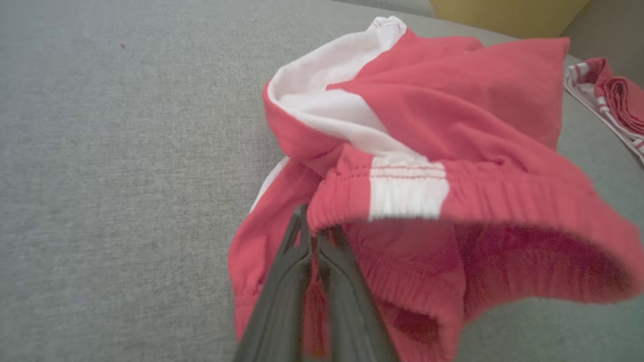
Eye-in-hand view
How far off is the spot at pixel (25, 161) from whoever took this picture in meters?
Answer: 0.11
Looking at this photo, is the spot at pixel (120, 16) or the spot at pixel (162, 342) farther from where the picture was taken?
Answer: spot at pixel (120, 16)
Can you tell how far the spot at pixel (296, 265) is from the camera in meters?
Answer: 0.07
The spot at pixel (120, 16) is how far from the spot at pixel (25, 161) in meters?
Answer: 0.15
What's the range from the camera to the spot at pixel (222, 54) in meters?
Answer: 0.18
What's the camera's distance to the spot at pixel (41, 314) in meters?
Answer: 0.08
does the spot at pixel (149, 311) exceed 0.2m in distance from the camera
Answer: No.
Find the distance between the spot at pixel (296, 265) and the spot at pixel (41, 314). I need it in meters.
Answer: 0.09
